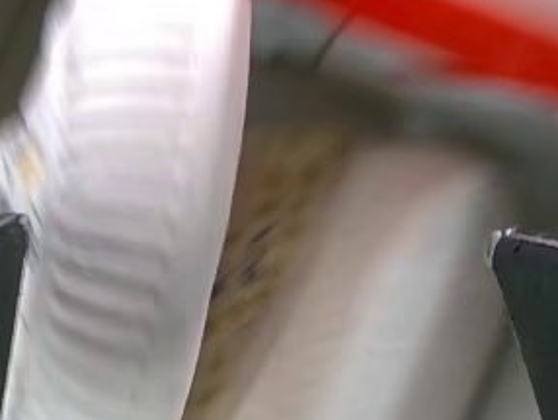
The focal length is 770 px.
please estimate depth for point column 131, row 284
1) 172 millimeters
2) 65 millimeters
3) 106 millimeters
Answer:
3) 106 millimeters
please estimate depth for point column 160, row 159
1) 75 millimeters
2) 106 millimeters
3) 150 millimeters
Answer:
2) 106 millimeters
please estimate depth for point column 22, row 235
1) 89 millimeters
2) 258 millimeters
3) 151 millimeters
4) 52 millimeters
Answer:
1) 89 millimeters
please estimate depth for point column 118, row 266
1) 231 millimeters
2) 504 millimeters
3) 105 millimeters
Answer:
3) 105 millimeters
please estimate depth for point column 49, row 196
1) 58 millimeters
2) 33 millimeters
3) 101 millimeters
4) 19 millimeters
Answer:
3) 101 millimeters
